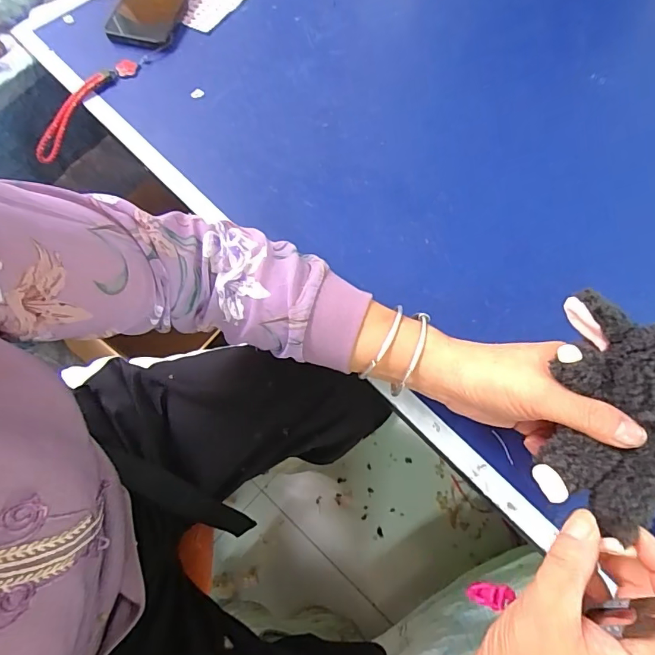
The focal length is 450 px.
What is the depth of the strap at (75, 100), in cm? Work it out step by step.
Edges: (130, 59), (36, 158)
Real size: about 15.4 cm
Size in pixels = sqrt((130 - 36)^2 + (158 - 59)^2) = 137 px
Depth = focal length * real size / size in pixels = 450 * 15.4 / 137 = 50.6 cm
